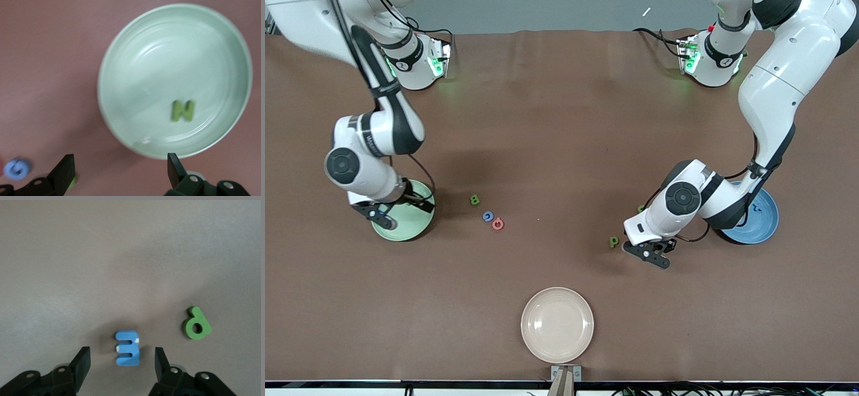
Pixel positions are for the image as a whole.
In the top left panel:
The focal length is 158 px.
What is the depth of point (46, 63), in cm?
20.7
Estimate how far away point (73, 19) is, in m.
0.197
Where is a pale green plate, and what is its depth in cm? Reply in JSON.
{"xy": [122, 53], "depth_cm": 20.4}
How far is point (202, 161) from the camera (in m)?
0.260
